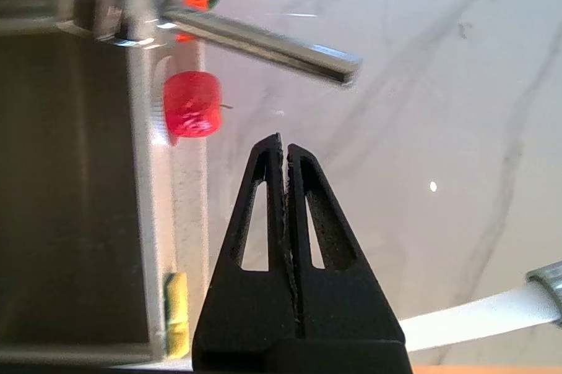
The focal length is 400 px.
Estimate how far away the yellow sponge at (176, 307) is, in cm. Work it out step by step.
Actual size ≈ 10.4 cm
Opposite edges: (175, 273), (178, 357)
Size in pixels = √((178 − 175)² + (357 − 273)²) = 84 px
Distance from the camera = focal length × actual size ÷ size in pixels = 400 × 10.4 ÷ 84 = 49.5 cm
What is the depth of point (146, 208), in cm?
45.5
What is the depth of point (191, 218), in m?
0.583
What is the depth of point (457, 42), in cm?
55.0
